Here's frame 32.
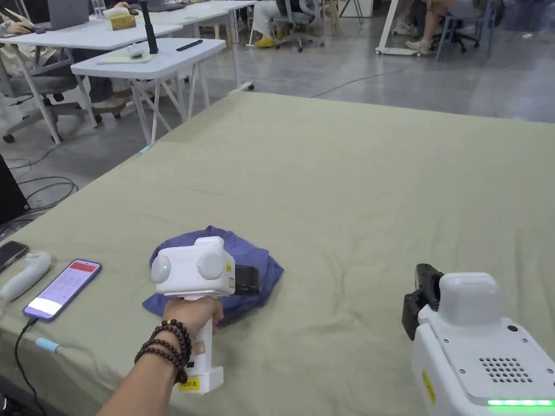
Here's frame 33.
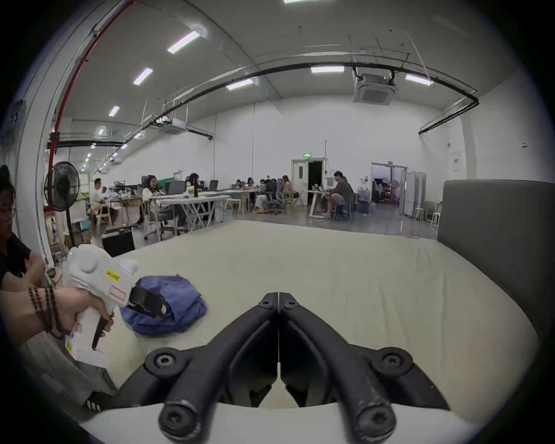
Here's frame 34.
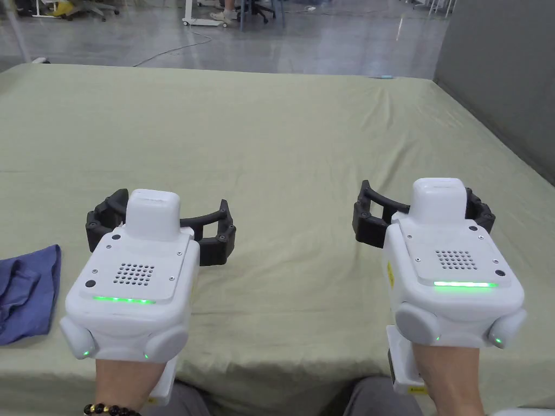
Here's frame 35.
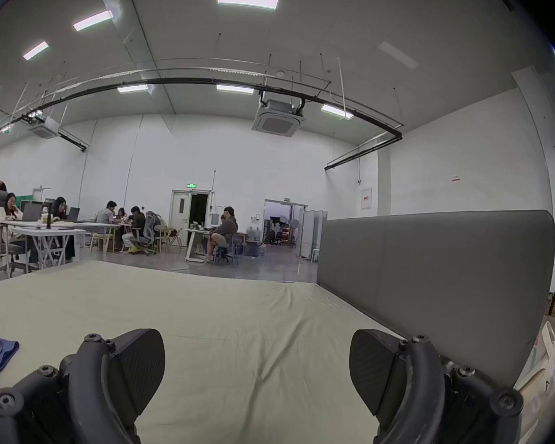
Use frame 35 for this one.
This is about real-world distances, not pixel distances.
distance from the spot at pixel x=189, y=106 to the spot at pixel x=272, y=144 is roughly 3.62 m
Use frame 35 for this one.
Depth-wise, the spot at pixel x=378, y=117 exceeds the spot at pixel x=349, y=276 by 4.58 m.
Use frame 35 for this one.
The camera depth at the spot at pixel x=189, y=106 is 6.22 m.
